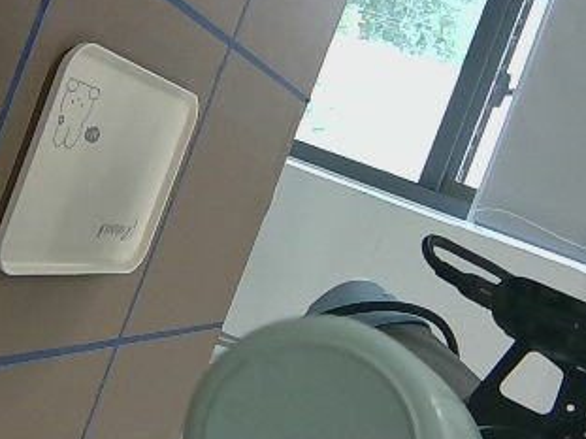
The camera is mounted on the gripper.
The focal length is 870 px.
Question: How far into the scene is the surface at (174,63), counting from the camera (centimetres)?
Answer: 93.9 centimetres

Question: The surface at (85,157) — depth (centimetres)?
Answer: 83.1 centimetres

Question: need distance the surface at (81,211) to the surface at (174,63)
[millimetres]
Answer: 197 millimetres

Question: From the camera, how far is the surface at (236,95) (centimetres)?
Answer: 113.5 centimetres

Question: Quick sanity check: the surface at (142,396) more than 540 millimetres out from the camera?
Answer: Yes

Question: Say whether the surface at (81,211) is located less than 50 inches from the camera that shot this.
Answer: Yes

